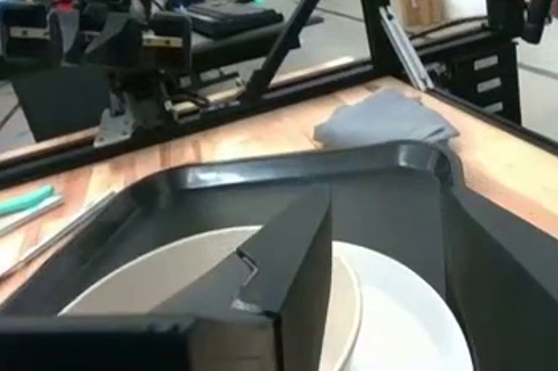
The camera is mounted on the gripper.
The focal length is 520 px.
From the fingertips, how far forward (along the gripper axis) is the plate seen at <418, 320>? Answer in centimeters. About 12.5 cm
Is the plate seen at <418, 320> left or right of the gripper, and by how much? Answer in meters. 0.030 m to the right
